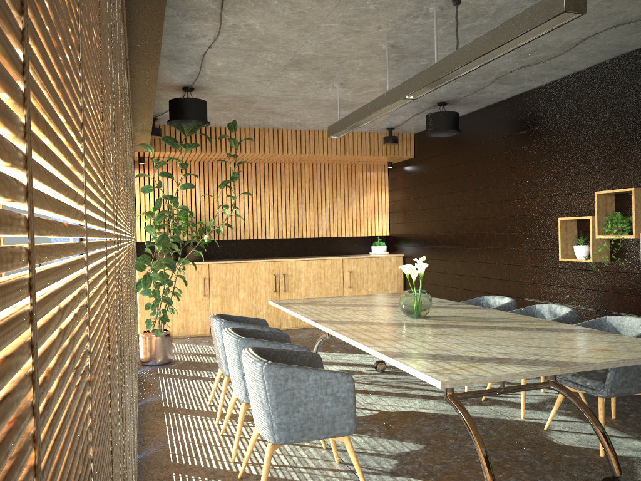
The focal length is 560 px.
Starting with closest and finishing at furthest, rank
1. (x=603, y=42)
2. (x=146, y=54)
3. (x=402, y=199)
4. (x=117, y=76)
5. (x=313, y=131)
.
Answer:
1. (x=117, y=76)
2. (x=146, y=54)
3. (x=603, y=42)
4. (x=313, y=131)
5. (x=402, y=199)

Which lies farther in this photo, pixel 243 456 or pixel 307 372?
pixel 243 456

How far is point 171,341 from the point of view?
7518 millimetres

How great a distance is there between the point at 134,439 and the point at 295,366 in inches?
39.1

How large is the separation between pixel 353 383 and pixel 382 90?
4549 mm

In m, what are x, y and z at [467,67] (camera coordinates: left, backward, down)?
(-1.07, -4.06, -1.26)

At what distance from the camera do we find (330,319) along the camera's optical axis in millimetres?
4980

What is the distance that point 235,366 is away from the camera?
4.28 m

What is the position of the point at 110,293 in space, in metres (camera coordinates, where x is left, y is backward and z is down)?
(0.41, -1.07, 0.10)

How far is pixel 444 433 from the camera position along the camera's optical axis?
15.3 feet

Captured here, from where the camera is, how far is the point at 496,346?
12.1 ft

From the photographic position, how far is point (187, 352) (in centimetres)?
817

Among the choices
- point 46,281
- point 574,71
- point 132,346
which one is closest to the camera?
point 46,281

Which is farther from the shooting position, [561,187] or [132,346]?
[561,187]

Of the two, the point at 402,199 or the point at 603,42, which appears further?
the point at 402,199

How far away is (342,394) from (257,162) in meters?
7.40

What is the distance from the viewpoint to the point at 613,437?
4482 millimetres

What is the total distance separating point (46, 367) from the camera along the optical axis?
0.34 metres

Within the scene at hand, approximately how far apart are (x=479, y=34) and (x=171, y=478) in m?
4.52

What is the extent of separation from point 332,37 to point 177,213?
5925 mm

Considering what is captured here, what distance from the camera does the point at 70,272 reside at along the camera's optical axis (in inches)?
18.4

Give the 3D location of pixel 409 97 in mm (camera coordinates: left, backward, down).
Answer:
(-788, -4904, -1264)

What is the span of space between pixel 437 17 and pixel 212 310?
6.44 m
